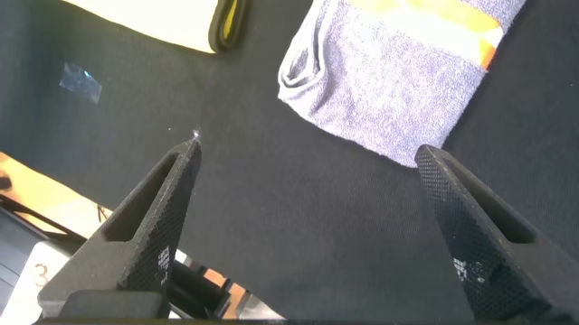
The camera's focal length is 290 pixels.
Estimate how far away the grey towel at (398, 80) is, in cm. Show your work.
True size ≈ 15.9 cm
Opposite edges: (295, 35), (463, 109)
Size in pixels = √((463 - 295)² + (109 - 35)²) = 184 px
Depth = focal length · true size / size in pixels = 290 · 15.9 / 184 = 25.1 cm
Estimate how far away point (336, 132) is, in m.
0.268
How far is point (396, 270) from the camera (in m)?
0.329
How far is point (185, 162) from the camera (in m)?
0.110
